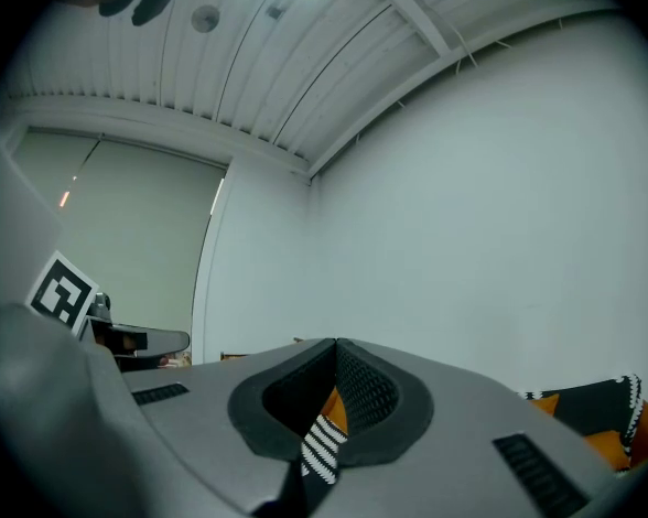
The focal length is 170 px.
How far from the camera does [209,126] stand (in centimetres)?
145.2

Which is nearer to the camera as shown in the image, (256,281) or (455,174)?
(455,174)

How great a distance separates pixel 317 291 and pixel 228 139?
2035 mm

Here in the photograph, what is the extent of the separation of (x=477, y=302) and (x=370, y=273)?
0.728 m

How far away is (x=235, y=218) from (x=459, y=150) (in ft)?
6.487

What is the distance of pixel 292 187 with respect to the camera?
208.1cm

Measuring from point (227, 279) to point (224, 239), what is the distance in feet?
1.248

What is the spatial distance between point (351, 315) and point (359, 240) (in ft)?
2.047

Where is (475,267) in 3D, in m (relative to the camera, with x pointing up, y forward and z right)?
(-0.042, 0.667, 0.777)

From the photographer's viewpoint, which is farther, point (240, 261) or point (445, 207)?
point (240, 261)

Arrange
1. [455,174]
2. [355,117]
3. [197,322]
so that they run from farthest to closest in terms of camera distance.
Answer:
[355,117] > [197,322] > [455,174]

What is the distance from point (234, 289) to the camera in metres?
1.435

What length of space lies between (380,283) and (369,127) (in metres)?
1.771

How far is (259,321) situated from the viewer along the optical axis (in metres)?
1.497

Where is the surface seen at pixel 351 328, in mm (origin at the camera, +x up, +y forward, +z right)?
(-558, 1253, 211)

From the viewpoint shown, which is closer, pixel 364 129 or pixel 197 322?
pixel 197 322

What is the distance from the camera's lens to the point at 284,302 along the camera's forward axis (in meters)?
1.685

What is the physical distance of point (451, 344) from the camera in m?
0.672

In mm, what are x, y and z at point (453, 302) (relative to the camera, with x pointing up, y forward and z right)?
(-233, 723, 682)

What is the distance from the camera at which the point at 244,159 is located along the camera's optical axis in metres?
1.740

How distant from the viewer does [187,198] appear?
1.493 meters

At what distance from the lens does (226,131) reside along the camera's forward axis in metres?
1.565

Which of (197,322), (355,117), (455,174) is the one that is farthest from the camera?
(355,117)
